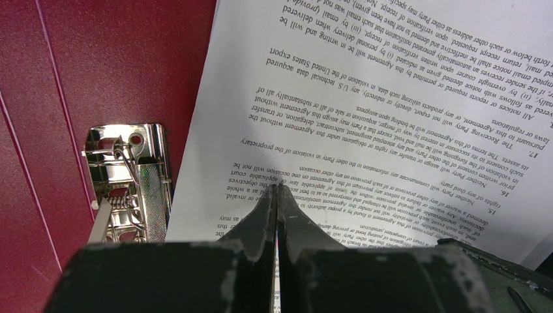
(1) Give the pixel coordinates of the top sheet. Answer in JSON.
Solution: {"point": [365, 97]}
